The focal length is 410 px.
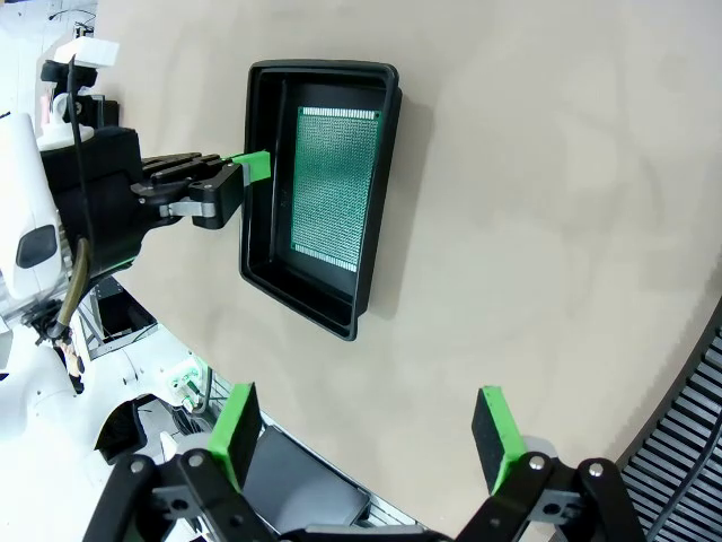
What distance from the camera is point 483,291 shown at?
25.0 cm

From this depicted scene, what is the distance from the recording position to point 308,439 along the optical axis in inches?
16.41

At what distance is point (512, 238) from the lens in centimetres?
22.8

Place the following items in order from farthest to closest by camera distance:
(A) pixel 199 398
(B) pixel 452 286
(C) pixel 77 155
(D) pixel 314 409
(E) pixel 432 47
(A) pixel 199 398
(D) pixel 314 409
(B) pixel 452 286
(E) pixel 432 47
(C) pixel 77 155

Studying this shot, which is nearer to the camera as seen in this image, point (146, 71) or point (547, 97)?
point (547, 97)

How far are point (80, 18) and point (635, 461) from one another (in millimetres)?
3743

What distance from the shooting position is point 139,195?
218 mm

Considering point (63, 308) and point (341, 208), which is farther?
point (341, 208)

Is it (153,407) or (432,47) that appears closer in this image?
(432,47)

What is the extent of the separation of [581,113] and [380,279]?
17.8 cm

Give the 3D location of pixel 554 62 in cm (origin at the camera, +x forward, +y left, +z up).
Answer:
(18.3, -10.3, 11.8)

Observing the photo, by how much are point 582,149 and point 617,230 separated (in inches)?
1.87

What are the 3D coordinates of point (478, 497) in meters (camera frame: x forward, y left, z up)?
(0.296, -0.094, -0.180)

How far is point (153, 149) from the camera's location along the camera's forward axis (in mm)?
462

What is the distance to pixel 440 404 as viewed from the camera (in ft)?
0.967

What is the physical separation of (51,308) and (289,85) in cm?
23.8

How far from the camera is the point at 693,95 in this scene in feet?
0.464

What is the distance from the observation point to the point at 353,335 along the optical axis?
28.4cm

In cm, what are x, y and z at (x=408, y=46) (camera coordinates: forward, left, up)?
(23.0, -2.8, 14.9)

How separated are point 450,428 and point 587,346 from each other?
127 mm

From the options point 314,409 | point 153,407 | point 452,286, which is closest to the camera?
point 452,286

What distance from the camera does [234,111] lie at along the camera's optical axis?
0.346 meters

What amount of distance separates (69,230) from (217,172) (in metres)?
0.115
